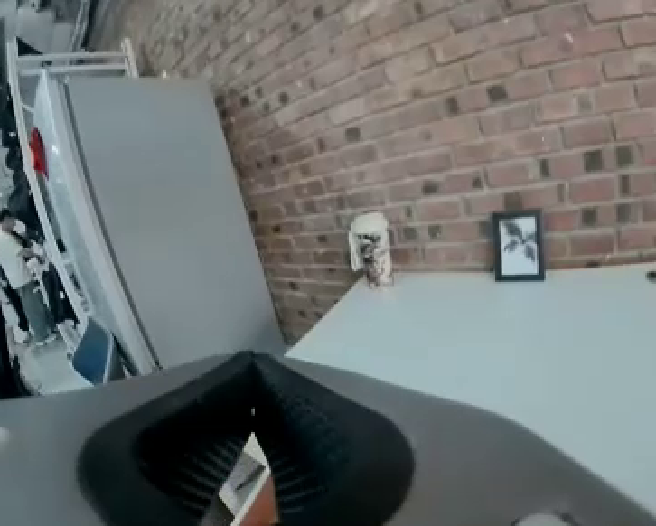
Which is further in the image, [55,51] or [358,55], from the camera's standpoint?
[55,51]

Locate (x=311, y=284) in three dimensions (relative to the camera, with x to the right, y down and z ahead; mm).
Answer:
(-55, 77, 973)

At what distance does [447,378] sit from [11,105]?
5.014ft

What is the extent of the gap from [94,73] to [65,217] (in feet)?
2.871

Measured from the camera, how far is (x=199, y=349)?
745 millimetres

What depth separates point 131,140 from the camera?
530mm

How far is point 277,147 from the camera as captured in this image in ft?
2.625

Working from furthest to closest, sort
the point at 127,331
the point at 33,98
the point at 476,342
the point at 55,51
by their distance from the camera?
the point at 55,51 > the point at 33,98 > the point at 127,331 > the point at 476,342

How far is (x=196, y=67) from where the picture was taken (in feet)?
2.616

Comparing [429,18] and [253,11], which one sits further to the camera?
[253,11]

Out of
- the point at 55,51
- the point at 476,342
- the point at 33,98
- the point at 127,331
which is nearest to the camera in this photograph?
the point at 476,342

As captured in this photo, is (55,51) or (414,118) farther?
(55,51)

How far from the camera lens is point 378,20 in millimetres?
510

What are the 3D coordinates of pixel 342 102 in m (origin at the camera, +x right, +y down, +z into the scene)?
(0.054, -0.411, 0.648)

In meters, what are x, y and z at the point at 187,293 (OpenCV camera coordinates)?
(-0.390, 0.096, 0.704)

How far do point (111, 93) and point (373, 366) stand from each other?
856 millimetres

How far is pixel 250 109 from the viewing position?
0.781m

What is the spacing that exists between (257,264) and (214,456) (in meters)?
0.888

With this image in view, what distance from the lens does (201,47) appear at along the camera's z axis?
74.4 cm

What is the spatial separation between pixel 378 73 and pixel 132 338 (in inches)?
35.11

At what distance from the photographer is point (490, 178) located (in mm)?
578

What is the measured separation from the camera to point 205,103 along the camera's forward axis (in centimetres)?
72.2

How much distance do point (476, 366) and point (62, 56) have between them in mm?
1644
